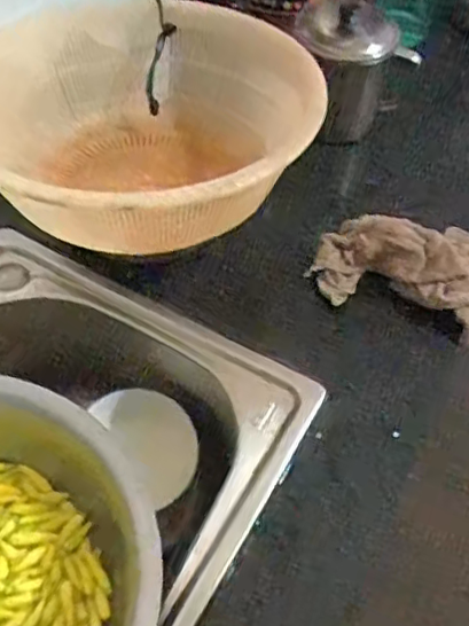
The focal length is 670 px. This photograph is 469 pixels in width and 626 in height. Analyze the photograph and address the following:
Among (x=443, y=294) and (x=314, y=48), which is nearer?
(x=443, y=294)

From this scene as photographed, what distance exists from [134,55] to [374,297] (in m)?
0.356

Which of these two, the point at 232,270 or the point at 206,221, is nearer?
the point at 206,221

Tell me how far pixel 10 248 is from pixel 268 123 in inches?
10.70

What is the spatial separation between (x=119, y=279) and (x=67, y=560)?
0.260 meters

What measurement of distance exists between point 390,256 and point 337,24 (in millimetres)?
248

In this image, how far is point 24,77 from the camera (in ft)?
2.037

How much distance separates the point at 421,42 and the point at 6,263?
589 mm

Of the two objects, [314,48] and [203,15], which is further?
[314,48]

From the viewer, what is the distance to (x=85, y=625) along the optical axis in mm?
512

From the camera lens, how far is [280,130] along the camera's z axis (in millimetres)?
596

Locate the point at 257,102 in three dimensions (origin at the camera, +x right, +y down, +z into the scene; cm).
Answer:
(2.2, -20.2, 64.8)

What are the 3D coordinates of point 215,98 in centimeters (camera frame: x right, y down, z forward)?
(-1.9, -21.1, 66.2)

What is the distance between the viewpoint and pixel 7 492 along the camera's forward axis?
0.568 m

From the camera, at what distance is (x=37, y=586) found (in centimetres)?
53.0

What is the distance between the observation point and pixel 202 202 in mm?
470

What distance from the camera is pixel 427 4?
819 mm

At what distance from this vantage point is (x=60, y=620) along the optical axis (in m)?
0.514

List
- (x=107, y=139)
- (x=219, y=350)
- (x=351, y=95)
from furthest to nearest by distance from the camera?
1. (x=351, y=95)
2. (x=107, y=139)
3. (x=219, y=350)

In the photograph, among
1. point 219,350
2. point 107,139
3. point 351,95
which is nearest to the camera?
point 219,350

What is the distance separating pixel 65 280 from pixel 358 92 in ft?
1.238

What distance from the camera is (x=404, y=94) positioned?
2.436 ft

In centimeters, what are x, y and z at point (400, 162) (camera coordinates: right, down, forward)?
(21.0, -19.0, 84.3)
